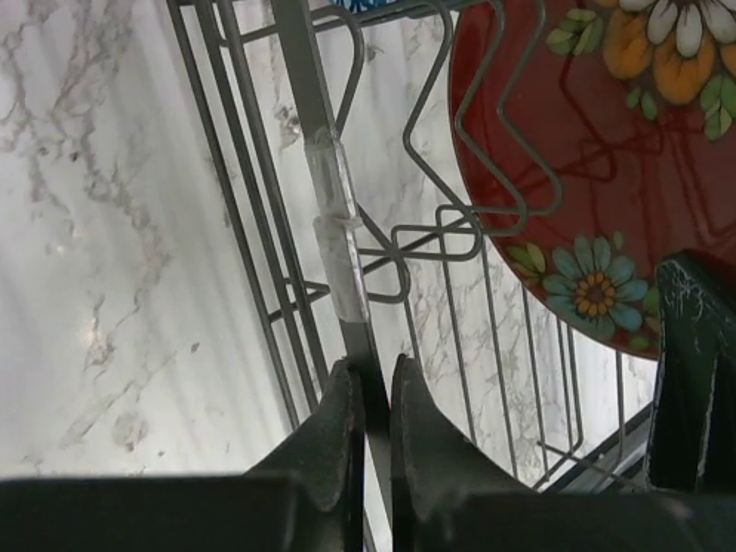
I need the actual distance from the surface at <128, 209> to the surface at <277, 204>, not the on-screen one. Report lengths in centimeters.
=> Looks like 6.0 centimeters.
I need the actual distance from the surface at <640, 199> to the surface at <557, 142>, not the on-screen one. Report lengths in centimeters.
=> Looks like 3.7 centimeters.
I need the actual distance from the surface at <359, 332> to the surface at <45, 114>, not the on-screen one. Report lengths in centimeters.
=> Looks like 12.7 centimeters.
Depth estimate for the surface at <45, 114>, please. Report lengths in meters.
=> Its depth is about 0.183 meters.
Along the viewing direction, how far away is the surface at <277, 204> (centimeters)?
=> It's roughly 24.1 centimeters from the lens.
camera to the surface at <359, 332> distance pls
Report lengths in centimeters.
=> Looks like 13.0 centimeters.
